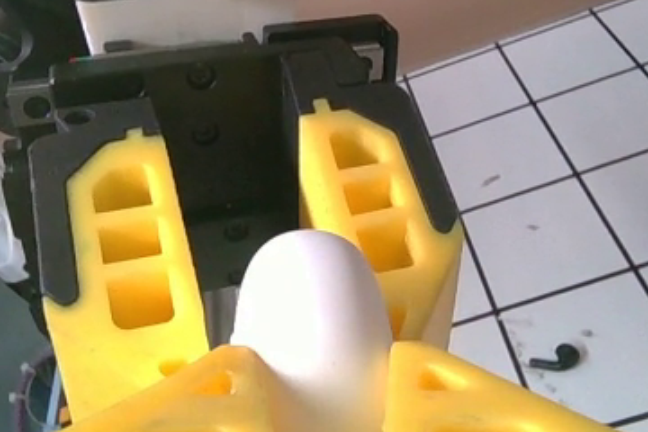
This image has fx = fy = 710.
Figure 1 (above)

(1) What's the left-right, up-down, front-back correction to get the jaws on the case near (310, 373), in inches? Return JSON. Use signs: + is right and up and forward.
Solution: {"right_in": -0.1, "up_in": 0.3, "forward_in": -0.2}
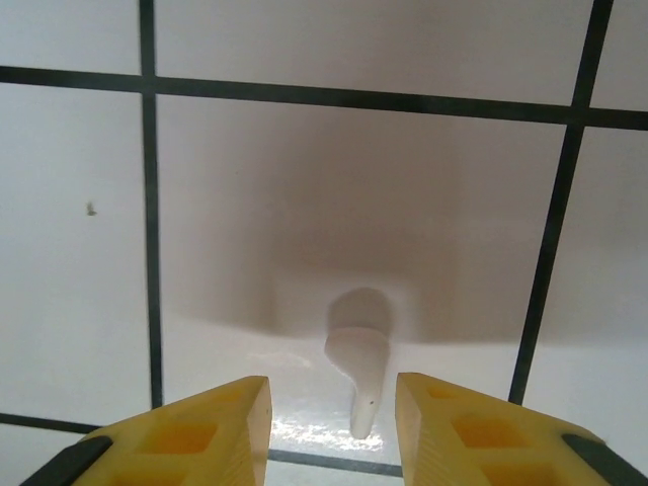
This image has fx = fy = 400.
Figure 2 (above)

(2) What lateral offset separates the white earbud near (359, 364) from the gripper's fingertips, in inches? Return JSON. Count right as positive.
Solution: {"right_in": 0.3}
